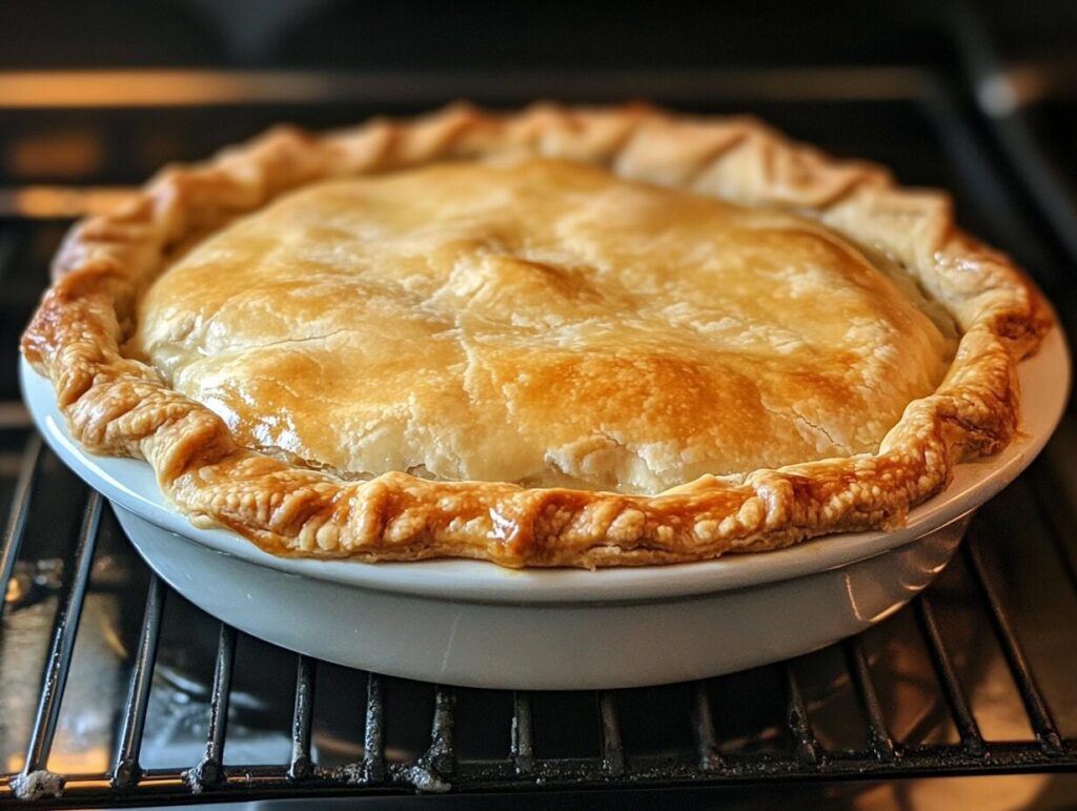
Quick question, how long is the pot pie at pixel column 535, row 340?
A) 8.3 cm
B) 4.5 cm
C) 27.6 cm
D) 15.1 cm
C
